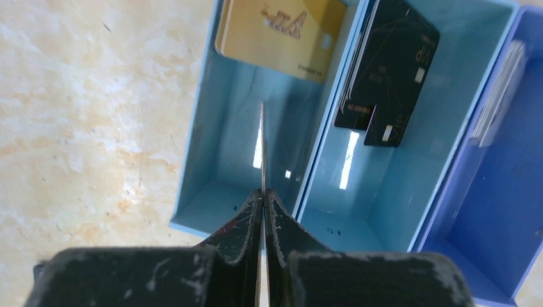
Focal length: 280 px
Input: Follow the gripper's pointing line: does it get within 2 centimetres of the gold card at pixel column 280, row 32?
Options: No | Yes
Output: No
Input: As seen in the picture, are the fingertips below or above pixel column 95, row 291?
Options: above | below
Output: above
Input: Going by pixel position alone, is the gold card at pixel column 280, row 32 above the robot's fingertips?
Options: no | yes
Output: yes
